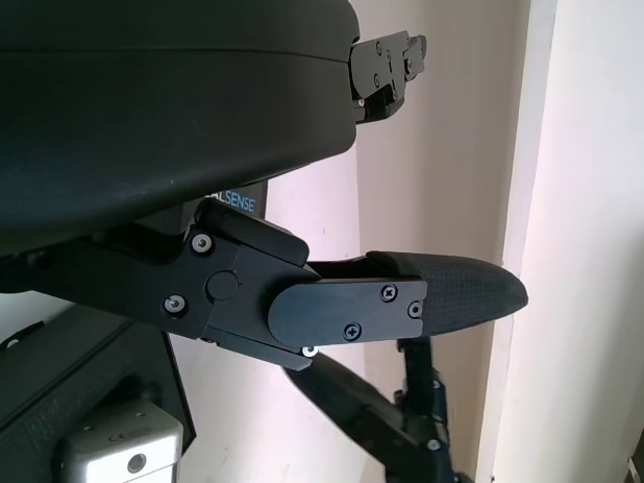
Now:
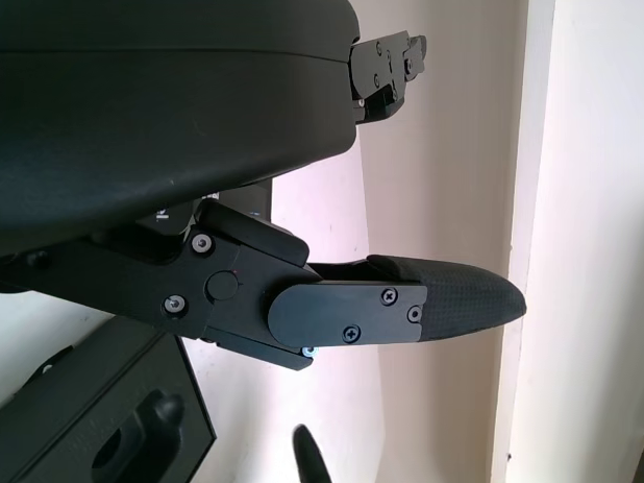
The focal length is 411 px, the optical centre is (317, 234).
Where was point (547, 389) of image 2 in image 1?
[533, 409]
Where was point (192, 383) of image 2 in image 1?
[172, 371]
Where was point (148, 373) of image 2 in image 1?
[125, 355]
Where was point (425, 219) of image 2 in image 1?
[418, 229]
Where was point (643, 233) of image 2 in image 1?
[635, 252]
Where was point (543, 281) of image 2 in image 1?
[534, 297]
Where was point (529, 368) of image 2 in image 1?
[516, 387]
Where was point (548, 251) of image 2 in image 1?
[540, 267]
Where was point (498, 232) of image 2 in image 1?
[491, 245]
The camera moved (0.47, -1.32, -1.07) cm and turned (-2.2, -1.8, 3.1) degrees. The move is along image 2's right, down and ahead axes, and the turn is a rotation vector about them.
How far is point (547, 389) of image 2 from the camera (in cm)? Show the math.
Same point in image 1: (533, 409)
Lens distortion: small
Without the rotation = (533, 409) rotated by (2.2, 1.8, -3.1) degrees = (555, 381)
Disparity in x = 555 - 547 = 8 px, too small to triangulate
Estimated depth ~ 53.2 cm
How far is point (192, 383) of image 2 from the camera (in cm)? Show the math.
Same point in image 1: (172, 371)
Lens distortion: small
Without the rotation = (172, 371) rotated by (2.2, 1.8, -3.1) degrees = (195, 359)
Disparity in y = 359 - 383 = -24 px
Pixels from centre = 359 - 234 = 125 px
Depth = (focal length * move down - pixels from centre * move ahead) / disparity = (411 * (-1.32) - 125 * (-1.07)) / (-24) = (-542.52 - (-133.75)) / (-24) = -408.77 / (-24) = 17.0 cm
